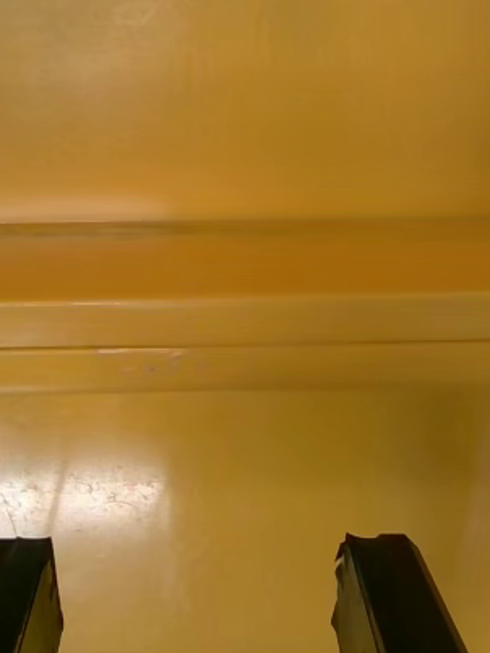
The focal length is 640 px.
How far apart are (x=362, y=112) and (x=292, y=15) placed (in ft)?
0.14

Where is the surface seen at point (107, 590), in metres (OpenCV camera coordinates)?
(-0.064, 0.121, 0.304)

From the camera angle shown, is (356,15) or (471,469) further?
(471,469)

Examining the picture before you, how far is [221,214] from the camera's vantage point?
0.767 feet

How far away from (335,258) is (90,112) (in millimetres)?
100

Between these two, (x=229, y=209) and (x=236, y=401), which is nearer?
(x=229, y=209)

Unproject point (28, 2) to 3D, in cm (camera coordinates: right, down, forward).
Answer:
(-7.3, -11.0, 20.0)

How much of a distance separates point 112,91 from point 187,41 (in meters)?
0.03

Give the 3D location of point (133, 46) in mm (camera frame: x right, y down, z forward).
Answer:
(-38, -96, 208)

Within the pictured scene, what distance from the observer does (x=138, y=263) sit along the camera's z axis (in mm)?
203

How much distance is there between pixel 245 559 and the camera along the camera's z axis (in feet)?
0.98

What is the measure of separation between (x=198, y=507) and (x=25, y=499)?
76 mm

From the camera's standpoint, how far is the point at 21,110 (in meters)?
0.21

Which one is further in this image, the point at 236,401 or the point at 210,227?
the point at 236,401

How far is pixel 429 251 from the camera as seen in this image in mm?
213

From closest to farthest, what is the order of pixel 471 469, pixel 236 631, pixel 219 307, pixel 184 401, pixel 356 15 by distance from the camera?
pixel 219 307, pixel 356 15, pixel 184 401, pixel 471 469, pixel 236 631

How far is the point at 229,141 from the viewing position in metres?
0.22

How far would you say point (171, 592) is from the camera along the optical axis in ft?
1.00

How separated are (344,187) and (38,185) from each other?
0.11 meters

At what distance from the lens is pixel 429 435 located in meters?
0.28

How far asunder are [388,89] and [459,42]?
0.093 feet

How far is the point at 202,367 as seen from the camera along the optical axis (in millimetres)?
188

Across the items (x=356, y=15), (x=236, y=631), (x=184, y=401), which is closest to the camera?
(x=356, y=15)
